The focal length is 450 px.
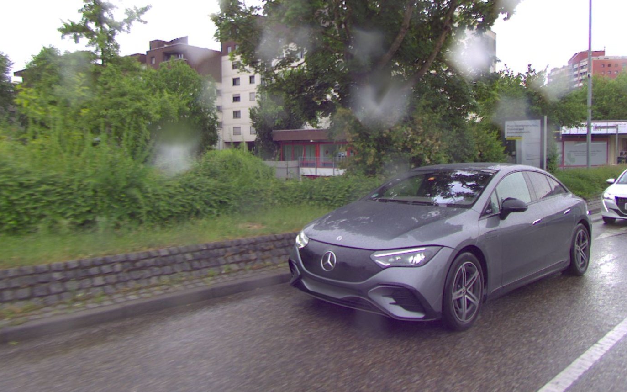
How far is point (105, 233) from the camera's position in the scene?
5.89 m

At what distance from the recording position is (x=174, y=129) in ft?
161

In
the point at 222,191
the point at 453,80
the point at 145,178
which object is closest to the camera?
the point at 145,178

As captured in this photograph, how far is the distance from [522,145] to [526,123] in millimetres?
703

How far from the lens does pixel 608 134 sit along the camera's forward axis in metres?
36.3

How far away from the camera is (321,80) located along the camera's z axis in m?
13.6

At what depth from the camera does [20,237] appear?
18.1 feet

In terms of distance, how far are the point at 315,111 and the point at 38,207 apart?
10.4m

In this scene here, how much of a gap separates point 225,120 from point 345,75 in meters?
68.2

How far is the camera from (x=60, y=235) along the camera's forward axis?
5728 mm

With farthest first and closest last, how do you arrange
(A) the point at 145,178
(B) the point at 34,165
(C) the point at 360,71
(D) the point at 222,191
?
(C) the point at 360,71 → (D) the point at 222,191 → (A) the point at 145,178 → (B) the point at 34,165

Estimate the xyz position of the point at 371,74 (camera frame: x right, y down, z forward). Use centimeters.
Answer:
(149, -302, 1165)

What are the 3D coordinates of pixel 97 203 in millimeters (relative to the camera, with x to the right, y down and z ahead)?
(-3142, 112, 6450)

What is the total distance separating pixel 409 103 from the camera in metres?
11.6

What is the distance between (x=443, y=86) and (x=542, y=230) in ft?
27.6

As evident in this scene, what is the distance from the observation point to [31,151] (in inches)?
300

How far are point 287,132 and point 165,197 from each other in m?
42.4

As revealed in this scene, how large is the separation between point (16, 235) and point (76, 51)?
12.6 m

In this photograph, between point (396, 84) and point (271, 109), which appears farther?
point (271, 109)

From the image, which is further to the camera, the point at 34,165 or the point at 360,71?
the point at 360,71

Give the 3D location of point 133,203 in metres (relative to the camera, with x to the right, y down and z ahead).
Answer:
(-2.73, 0.12, 6.77)

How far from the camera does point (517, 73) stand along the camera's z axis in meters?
18.3
